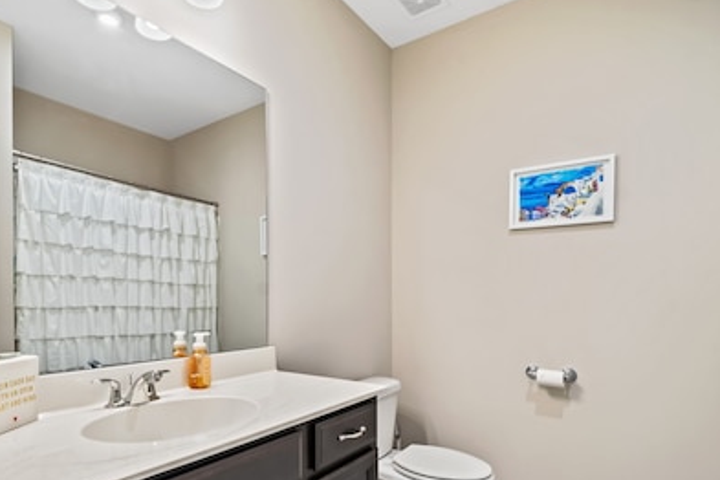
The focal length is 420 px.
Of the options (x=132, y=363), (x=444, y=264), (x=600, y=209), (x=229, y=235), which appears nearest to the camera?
(x=132, y=363)

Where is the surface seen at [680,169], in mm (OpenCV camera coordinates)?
(1336, -272, 1897)

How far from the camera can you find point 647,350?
1863 mm

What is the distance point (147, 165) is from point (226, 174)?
1.01 feet

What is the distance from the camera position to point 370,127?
250 cm

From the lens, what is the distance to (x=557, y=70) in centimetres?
221

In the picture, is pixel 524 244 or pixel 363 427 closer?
pixel 363 427

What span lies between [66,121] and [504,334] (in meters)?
2.01

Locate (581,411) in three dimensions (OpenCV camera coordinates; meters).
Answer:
(1.04, 0.82, 1.95)

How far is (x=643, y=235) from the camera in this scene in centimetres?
193

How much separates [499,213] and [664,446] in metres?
1.27

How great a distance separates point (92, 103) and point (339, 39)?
1381 millimetres

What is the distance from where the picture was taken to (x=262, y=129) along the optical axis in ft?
5.93

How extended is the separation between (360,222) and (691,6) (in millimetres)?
1659

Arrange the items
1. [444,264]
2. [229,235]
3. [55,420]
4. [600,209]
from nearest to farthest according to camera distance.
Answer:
[55,420] < [229,235] < [600,209] < [444,264]

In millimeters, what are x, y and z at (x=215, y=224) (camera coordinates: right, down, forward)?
(-546, -44, 1581)

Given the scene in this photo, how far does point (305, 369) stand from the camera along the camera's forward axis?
73.0 inches

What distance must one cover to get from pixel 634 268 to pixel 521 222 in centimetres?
53

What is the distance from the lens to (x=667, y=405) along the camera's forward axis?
70.7 inches

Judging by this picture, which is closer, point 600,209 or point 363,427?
point 363,427

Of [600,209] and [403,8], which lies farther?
[403,8]

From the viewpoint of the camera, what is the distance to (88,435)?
0.90 metres

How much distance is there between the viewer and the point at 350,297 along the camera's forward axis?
2.19 m
